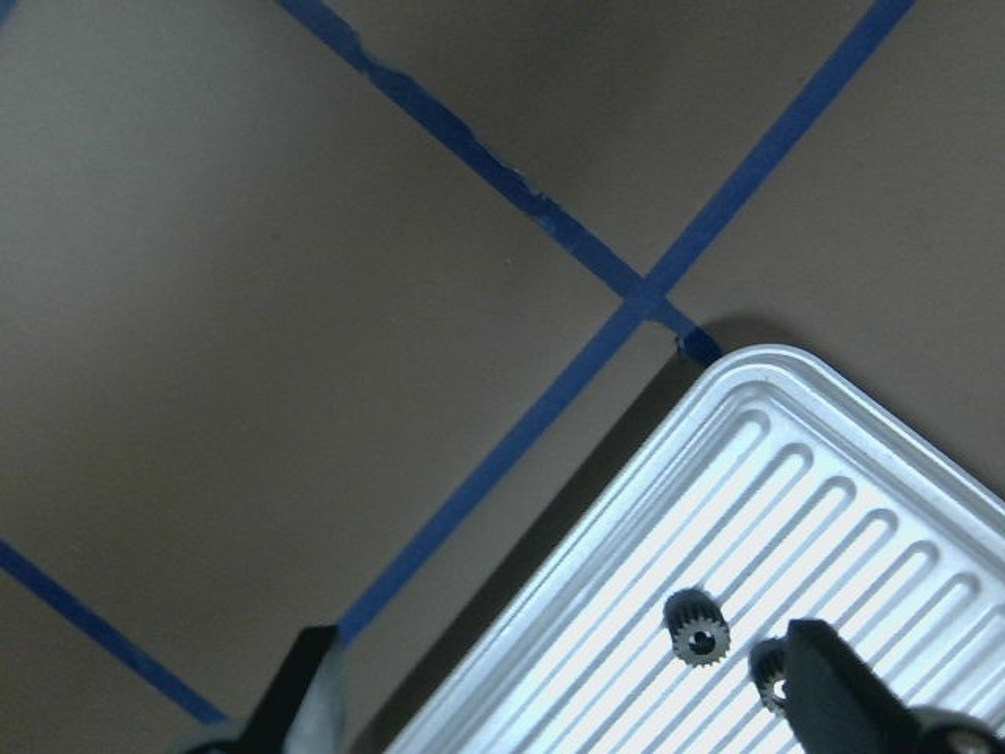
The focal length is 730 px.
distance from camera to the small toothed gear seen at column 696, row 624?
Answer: 26.6 cm
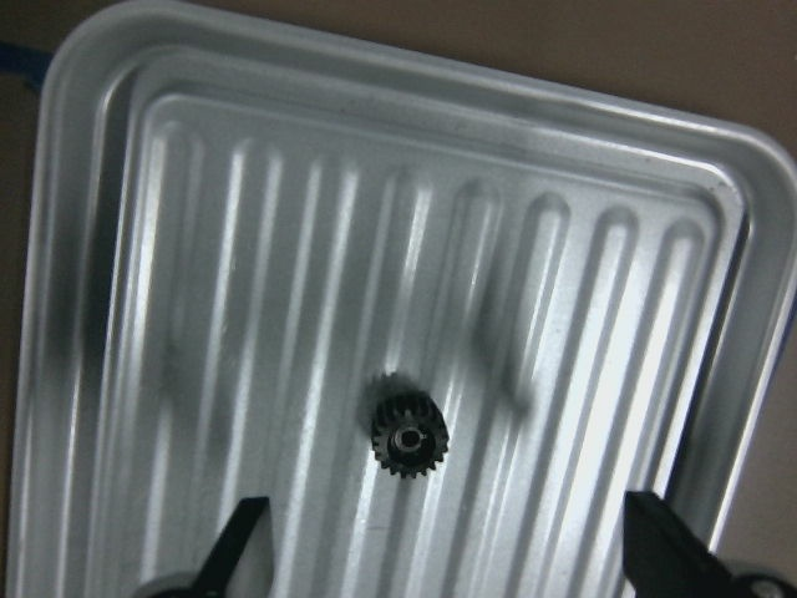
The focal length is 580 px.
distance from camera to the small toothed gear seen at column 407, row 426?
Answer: 16.2 cm
